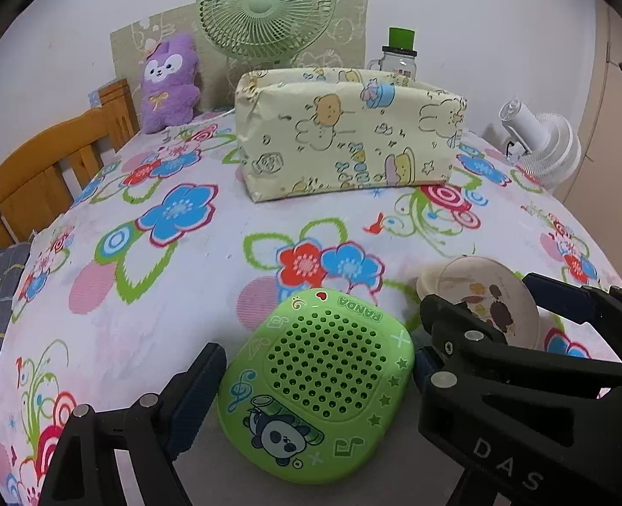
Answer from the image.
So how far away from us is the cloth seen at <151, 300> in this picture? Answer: Relative to the camera, the cloth seen at <151, 300> sits at a depth of 15.3 cm.
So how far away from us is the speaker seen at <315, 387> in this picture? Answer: Relative to the camera, the speaker seen at <315, 387> sits at a depth of 9.8 cm.
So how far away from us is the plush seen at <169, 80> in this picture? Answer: Relative to the camera, the plush seen at <169, 80> sits at a depth of 38.5 cm.
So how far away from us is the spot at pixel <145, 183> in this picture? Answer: Relative to the camera, the spot at pixel <145, 183> sits at a depth of 27.5 cm.
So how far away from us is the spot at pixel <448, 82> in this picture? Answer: Relative to the camera, the spot at pixel <448, 82> sits at a depth of 56.2 cm.
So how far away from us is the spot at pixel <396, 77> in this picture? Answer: Relative to the camera, the spot at pixel <396, 77> sits at a depth of 27.4 cm.
